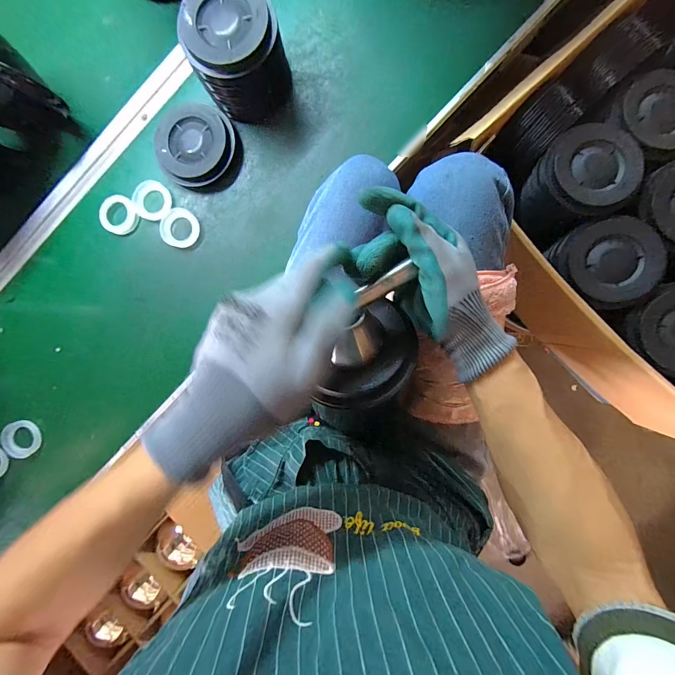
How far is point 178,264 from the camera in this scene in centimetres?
51.4

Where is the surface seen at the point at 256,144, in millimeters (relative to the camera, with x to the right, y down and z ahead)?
(-125, -298, 494)

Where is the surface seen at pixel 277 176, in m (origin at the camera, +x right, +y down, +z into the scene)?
(-0.091, -0.248, 0.494)

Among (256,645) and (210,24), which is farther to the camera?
(210,24)

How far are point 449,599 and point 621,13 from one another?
0.691m

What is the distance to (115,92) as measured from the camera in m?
0.543

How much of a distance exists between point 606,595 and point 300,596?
22.8 cm

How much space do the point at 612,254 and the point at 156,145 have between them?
668mm

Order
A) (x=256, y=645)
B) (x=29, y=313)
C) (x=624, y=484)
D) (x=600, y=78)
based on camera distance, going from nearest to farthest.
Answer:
(x=256, y=645) < (x=600, y=78) < (x=29, y=313) < (x=624, y=484)

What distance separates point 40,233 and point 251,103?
1.333ft

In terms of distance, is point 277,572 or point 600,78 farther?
point 600,78

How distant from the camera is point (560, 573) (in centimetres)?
27.7

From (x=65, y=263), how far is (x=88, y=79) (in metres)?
0.303

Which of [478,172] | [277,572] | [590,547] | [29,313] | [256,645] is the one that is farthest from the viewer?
[29,313]

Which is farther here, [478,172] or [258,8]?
[258,8]

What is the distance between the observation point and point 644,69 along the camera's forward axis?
1.377 ft

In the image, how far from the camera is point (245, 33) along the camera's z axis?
389mm

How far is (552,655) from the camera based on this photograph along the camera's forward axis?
176 mm

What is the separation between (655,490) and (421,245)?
163.0 centimetres

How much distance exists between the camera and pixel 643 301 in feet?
1.408

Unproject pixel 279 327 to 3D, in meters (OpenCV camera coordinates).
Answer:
(-0.035, -0.007, 0.199)

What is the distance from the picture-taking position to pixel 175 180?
0.503m

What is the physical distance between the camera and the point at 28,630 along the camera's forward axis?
0.211 meters
